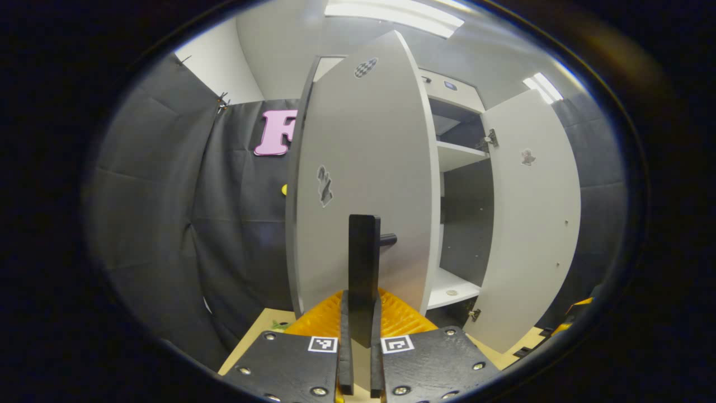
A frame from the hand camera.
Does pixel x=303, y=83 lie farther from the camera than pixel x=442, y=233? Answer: Yes
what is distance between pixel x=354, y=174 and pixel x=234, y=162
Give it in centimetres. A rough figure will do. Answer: ~90 cm
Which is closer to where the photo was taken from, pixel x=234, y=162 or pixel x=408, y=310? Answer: Pixel x=408, y=310, I think.
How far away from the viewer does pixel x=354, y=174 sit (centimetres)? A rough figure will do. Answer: That's 19 cm.
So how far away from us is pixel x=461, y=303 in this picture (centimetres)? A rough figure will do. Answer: Roughly 49 cm.
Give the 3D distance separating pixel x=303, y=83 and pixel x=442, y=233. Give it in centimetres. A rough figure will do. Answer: Roughly 255 cm.
